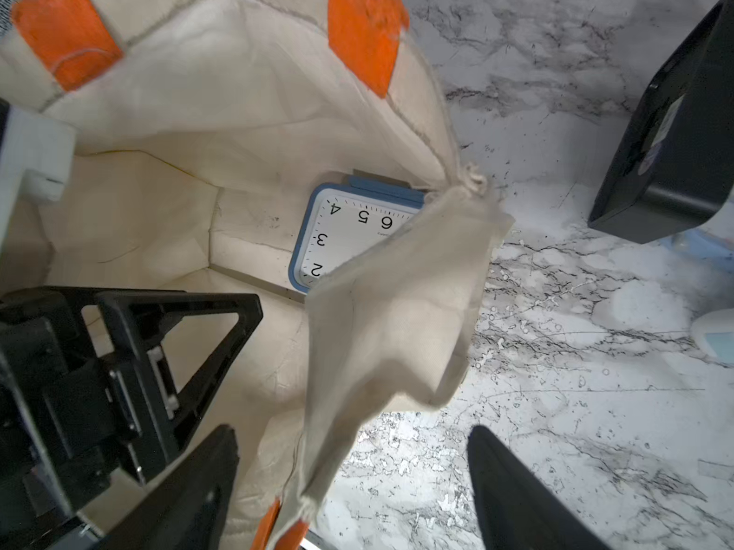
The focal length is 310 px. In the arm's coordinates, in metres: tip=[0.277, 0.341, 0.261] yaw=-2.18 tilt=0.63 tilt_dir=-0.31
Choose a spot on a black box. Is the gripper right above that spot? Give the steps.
Black box: at (691, 119)
Going straight down, the gripper lands at: (404, 354)
Error right in the picture ≈ 0.196 m
Error up in the picture ≈ 0.159 m
Picture right, in the arm's axes = (cos(yaw), sin(yaw)) = (cos(-2.18), sin(-2.18)) = (-0.572, -0.820)
Picture up, in the arm's axes = (-sin(yaw), cos(yaw)) = (0.820, -0.572)
Move = error right * picture right + error up * picture up = 0.196 * (-0.572, -0.820) + 0.159 * (0.820, -0.572) = (0.018, -0.252) m
New position = tip + move = (0.277, 0.341) + (0.018, -0.252) = (0.295, 0.089) m
Length of the move = sqrt(0.018^2 + (-0.252)^2) = 0.253 m
Lined up (within 0.02 m)? 0.253 >= 0.02, so no
